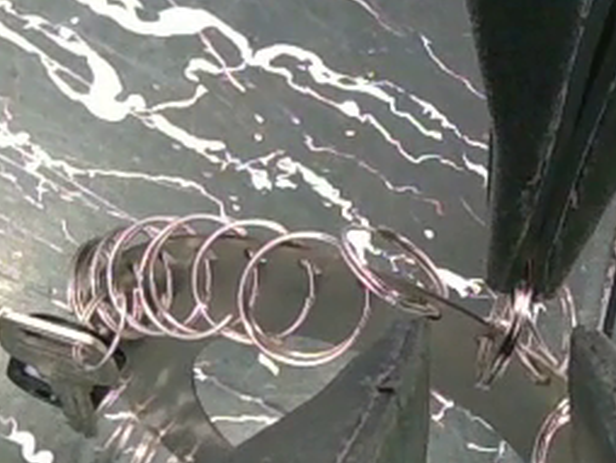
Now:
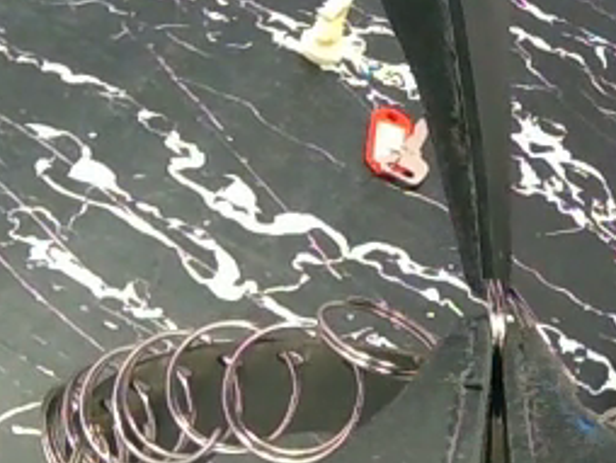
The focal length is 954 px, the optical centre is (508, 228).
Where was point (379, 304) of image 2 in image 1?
[291, 121]
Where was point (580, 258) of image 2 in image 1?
hidden
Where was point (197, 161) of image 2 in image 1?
out of view
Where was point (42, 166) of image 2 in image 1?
out of view
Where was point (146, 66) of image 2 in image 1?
out of view
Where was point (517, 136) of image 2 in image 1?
out of view
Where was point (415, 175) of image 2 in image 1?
out of view
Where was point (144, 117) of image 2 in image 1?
out of view
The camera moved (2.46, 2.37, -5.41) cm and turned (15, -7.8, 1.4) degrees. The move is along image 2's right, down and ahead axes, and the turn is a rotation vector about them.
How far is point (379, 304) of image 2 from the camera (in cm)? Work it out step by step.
Same point in image 1: (291, 121)
Lens distortion: small
Corrected for the turn = (291, 121) rotated by (-15, 7.8, -1.4) degrees = (425, 376)
Disparity in y = 376 - 304 = 72 px
Pixels from centre = 376 - 228 = 148 px
Depth = (focal length · move down - pixels from centre · move ahead) / disparity = (954 · 2.37 - 148 · (-5.41)) / 72 = (2260.98 - (-800.68)) / 72 = 3061.66 / 72 = 42.5 cm
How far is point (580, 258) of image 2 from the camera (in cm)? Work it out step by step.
Same point in image 1: hidden, so can't triangulate
Depth by eye ≈ 49.7 cm
